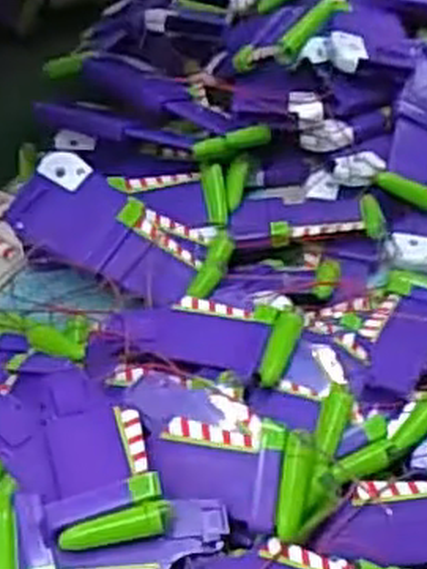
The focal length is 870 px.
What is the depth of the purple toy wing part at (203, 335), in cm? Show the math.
Endpoints: (107, 322), (295, 352)
True size ≈ 8.9 cm
Size in the image = √((295 − 107)² + (352 − 322)²) = 190 px
Depth = focal length × true size ÷ size in the image = 870 × 8.9 ÷ 190 = 40.8 cm
